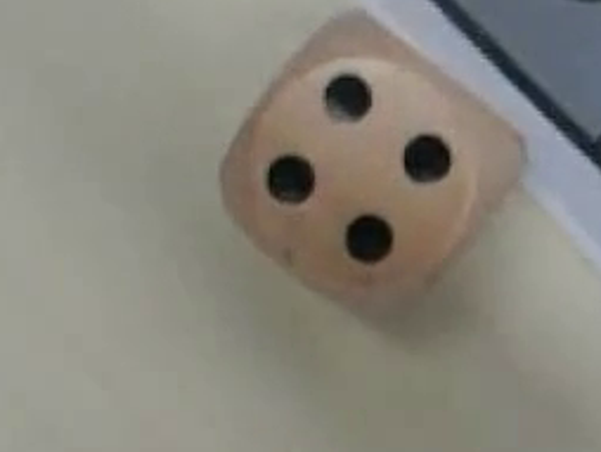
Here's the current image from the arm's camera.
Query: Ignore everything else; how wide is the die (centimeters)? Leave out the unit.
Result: 3.0
